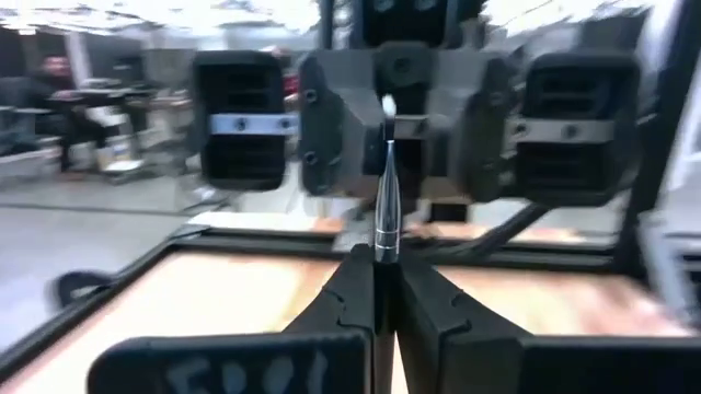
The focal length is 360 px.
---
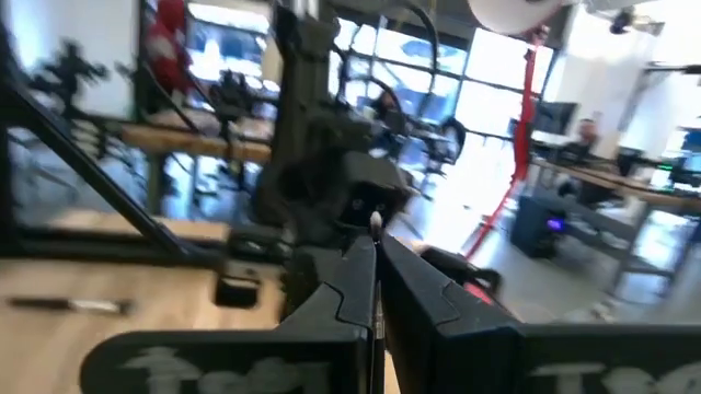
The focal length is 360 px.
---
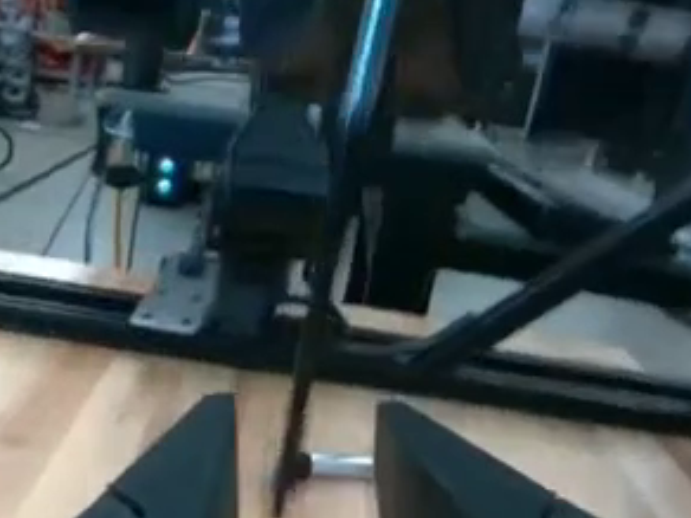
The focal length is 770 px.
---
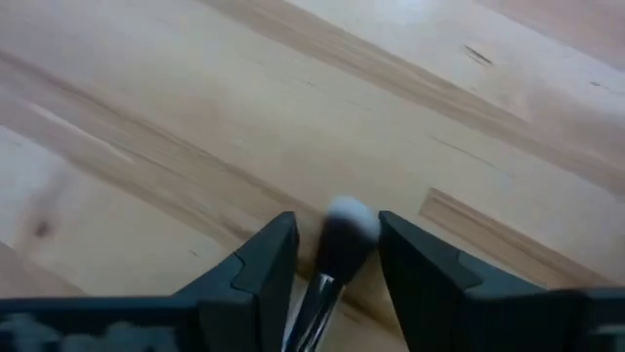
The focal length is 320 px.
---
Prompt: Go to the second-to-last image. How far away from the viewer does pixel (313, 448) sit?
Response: 0.5 m.

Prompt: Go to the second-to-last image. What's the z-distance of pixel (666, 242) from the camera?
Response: 0.5 m.

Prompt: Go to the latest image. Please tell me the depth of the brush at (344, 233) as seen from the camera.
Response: 0.1 m.

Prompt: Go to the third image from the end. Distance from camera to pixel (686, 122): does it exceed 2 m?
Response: Yes.

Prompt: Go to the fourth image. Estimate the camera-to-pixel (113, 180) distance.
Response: 0.1 m.

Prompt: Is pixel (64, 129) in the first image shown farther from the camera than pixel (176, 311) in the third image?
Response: Yes.

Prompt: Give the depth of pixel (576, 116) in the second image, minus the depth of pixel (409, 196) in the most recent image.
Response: 3.5 m.

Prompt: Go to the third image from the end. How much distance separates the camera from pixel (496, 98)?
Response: 4.9 m.

